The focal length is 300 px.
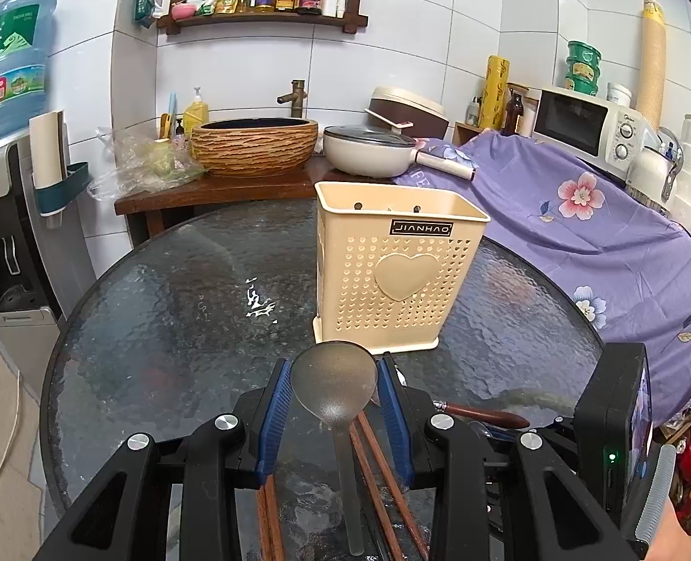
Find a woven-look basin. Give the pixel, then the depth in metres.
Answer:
(253,145), 0.678 metres

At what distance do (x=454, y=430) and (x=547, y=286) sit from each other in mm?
518

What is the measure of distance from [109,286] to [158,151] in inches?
19.97

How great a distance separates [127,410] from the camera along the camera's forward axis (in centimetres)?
20.2

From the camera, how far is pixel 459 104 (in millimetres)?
1156

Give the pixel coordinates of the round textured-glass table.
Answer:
(164, 320)

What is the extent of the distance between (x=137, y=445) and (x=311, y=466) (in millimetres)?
174

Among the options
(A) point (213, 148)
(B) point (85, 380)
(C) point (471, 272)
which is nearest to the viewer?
(B) point (85, 380)

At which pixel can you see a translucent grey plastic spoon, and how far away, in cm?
(334,388), 12.8 cm

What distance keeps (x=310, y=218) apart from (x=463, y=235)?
15.16 inches

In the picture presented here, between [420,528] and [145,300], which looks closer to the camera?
[420,528]

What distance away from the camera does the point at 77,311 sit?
0.28 m

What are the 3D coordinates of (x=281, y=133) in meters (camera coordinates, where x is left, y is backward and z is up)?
(0.160, -0.689, 0.370)

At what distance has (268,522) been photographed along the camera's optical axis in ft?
0.50

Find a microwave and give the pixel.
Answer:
(584, 126)

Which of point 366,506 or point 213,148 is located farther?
point 213,148

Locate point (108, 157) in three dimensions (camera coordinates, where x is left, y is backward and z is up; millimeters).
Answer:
(624, -572, 333)

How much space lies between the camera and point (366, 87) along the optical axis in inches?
40.59

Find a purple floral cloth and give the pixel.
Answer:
(608, 246)

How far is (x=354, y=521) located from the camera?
94 mm

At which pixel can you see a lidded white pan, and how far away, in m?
[369,150], 0.754 m

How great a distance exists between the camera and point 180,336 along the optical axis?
29.0cm

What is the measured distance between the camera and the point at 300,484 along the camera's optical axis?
184 mm
